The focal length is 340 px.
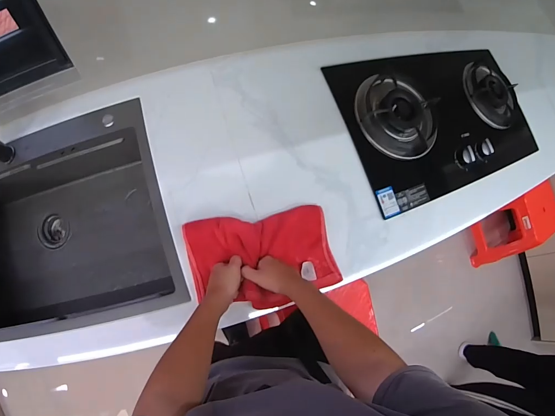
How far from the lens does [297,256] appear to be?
0.69 meters

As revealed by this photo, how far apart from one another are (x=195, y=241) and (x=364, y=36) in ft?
2.48

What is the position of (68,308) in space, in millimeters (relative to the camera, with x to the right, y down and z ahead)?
(-601, 306, 811)

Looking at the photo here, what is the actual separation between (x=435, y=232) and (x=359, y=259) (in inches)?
8.67

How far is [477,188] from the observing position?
2.595 ft

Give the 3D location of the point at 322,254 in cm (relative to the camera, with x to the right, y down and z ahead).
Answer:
(9.2, 9.7, 68.7)

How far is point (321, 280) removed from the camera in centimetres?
66.3

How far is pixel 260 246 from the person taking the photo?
0.66 m

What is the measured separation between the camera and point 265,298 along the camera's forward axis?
0.63 m

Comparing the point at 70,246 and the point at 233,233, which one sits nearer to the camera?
the point at 233,233

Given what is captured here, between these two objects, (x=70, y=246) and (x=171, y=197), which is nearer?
(x=171, y=197)

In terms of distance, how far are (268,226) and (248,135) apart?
0.21m

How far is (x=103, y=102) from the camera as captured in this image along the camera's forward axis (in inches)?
27.62

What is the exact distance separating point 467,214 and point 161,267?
2.709ft

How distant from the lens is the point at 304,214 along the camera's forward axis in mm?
720

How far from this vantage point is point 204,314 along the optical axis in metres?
0.52

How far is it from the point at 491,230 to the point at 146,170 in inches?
72.42

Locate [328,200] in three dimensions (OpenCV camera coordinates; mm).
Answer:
(111, -17, 733)

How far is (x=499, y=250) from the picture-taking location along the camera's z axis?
161.4 cm

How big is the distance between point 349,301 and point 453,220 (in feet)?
1.41
